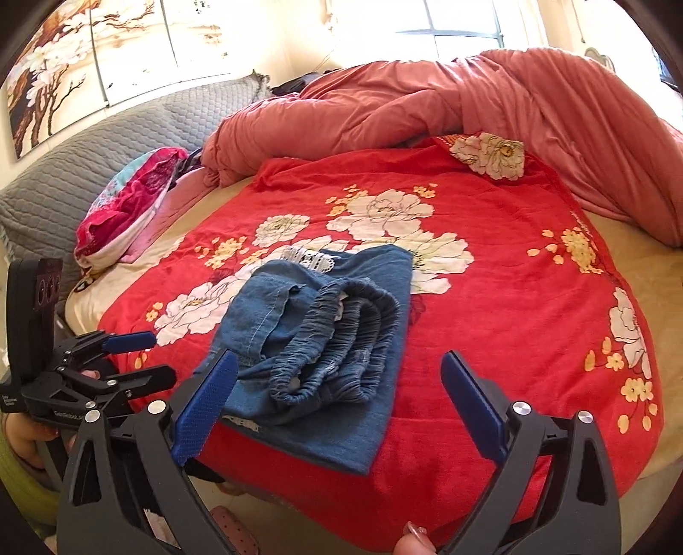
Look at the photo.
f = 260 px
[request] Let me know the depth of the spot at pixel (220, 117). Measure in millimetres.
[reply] Depth: 1310 mm.
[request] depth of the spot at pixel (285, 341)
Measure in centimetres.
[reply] 20.1 cm, roughly.
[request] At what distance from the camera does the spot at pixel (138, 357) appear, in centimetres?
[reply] Close to 27.6 cm.
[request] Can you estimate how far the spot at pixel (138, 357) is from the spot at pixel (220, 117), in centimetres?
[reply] Straight line: 162.1 cm.
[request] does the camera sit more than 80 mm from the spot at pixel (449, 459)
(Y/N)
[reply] Y
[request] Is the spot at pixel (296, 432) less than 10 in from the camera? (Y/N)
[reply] Y
